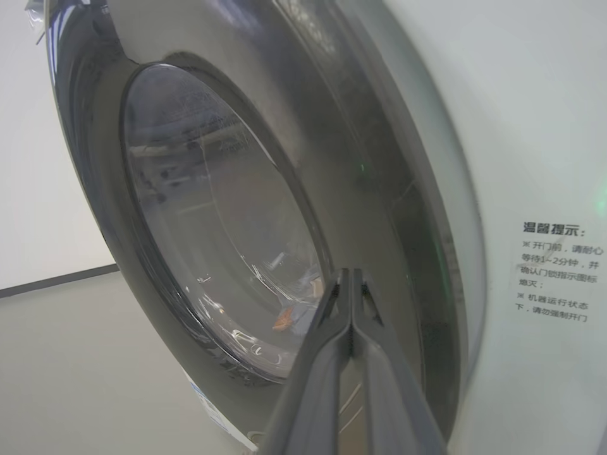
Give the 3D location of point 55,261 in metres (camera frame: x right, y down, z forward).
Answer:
(-1.157, 0.162, 1.537)

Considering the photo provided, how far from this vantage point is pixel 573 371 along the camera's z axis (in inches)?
4.00

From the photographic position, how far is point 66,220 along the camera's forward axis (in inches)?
58.94

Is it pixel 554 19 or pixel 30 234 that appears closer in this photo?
pixel 554 19

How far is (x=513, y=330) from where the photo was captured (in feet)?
0.36

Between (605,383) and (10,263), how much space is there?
76.79 inches

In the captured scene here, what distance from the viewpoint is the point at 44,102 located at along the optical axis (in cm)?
132.7

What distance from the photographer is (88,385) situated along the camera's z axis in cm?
82.7

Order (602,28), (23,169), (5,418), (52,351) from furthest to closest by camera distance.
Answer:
(23,169), (52,351), (5,418), (602,28)

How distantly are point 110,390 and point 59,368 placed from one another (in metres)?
0.24

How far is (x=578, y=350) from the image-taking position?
9.8cm

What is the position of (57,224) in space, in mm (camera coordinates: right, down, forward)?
(-1116, -16, 1494)

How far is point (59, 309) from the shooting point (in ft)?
4.19

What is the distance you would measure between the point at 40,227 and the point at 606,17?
6.196 ft

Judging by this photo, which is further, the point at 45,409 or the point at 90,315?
the point at 90,315

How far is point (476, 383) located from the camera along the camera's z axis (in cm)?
13.0

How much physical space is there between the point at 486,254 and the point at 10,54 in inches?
70.47

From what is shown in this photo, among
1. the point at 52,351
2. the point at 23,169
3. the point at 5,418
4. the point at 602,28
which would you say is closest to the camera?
the point at 602,28

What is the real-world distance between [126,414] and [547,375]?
0.86 meters

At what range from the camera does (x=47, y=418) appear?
29.05 inches

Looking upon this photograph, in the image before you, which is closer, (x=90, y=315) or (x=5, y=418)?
(x=5, y=418)

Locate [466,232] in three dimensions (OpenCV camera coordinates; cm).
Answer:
(5.9, 0.2, 10.5)

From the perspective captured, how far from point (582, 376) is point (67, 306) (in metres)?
1.59
